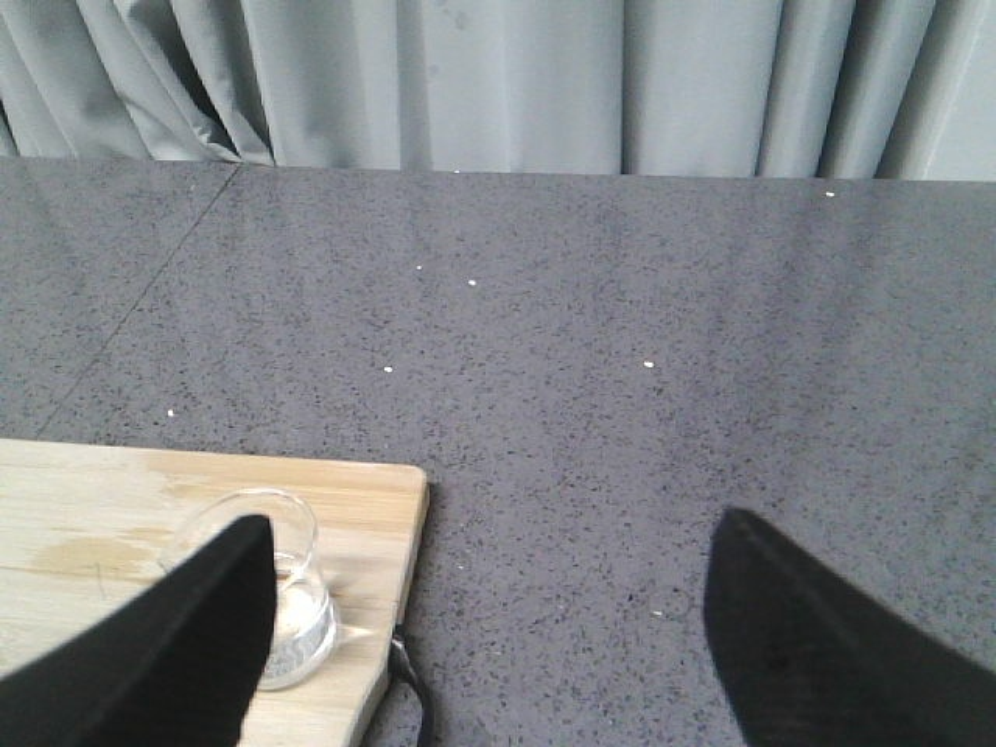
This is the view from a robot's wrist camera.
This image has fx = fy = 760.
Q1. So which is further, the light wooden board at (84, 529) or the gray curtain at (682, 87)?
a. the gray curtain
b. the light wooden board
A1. a

